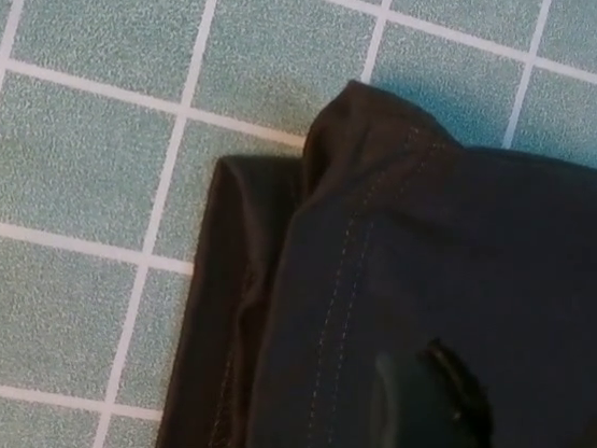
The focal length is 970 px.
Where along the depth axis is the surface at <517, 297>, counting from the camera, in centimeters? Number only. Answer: 28.9
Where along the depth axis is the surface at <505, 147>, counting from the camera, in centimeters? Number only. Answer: 28.6
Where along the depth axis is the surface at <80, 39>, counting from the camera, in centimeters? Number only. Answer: 23.5
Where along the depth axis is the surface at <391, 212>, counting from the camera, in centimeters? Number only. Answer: 27.0
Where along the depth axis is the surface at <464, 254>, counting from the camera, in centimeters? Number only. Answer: 28.1
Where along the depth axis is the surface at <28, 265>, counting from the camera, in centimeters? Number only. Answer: 23.8
